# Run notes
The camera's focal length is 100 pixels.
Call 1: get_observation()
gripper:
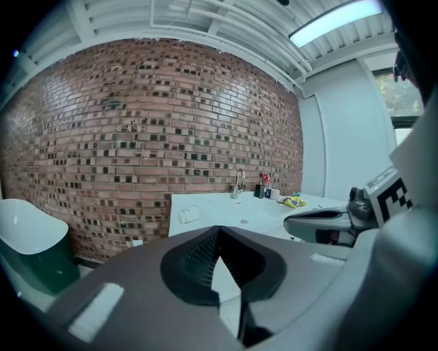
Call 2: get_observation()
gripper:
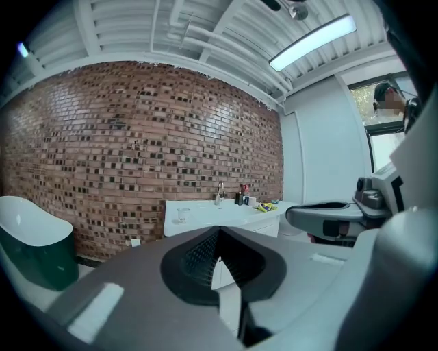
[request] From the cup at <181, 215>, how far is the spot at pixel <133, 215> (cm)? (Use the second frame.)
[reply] 61.3 centimetres.
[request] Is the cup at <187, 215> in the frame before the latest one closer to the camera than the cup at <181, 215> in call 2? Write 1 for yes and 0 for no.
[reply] 1
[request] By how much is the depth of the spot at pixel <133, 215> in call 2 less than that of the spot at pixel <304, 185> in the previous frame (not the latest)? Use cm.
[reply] 68.4 centimetres.
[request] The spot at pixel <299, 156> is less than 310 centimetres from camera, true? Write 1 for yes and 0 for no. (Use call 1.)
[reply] 1
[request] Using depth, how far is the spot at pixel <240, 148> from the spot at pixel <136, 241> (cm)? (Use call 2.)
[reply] 155.8 centimetres.
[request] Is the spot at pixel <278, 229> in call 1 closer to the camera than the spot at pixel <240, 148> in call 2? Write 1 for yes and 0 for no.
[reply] 1
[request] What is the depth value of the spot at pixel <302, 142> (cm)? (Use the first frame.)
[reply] 144.3 centimetres.
